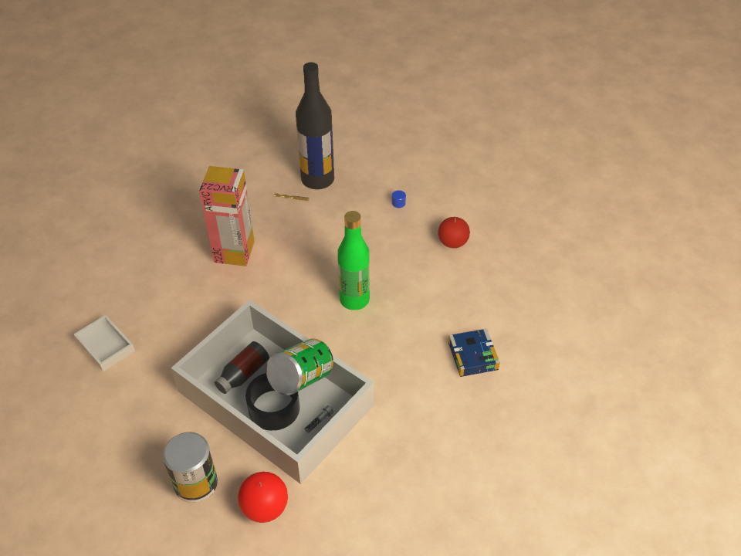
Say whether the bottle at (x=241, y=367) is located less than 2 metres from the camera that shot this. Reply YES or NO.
YES

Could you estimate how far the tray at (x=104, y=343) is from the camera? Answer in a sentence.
Measured from the camera, the tray at (x=104, y=343) is 1.66 metres away.

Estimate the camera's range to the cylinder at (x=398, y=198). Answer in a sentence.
The estimated depth of the cylinder at (x=398, y=198) from the camera is 1.89 metres.

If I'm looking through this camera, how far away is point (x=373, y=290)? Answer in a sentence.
Judging by eye, point (x=373, y=290) is 1.75 metres from the camera.

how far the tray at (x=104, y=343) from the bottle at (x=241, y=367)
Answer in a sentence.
A string stretched from the tray at (x=104, y=343) to the bottle at (x=241, y=367) would measure 0.29 metres.

